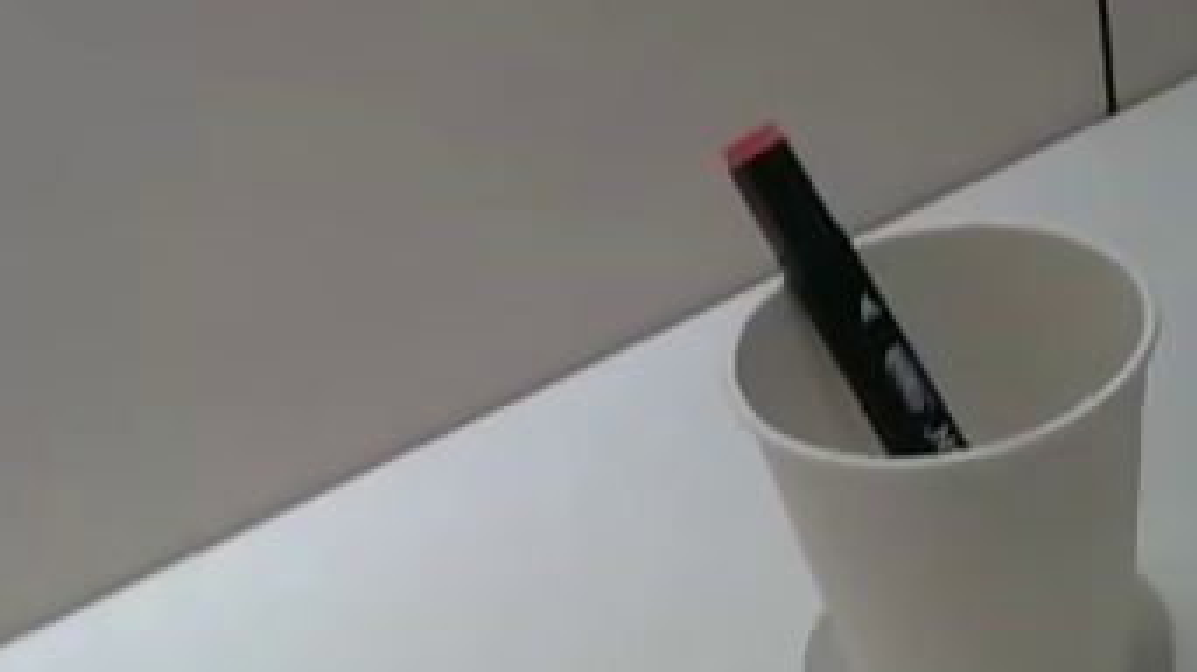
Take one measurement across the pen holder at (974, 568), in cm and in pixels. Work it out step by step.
Real span ≈ 7.1 cm
Edges: (781, 493), (1134, 515)
Span in pixels = sqrt((1134 - 781)^2 + (515 - 493)^2) = 354 px
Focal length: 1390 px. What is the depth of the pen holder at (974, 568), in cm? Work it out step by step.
Depth = focal length * real span / span in pixels = 1390 * 7.1 / 354 = 27.9 cm
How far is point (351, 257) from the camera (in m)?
0.462
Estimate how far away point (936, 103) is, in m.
0.539
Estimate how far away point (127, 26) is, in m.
0.401
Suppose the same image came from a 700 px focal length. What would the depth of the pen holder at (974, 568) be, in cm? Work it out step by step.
Depth = focal length * real span / span in pixels = 700 * 7.1 / 354 = 14.0 cm
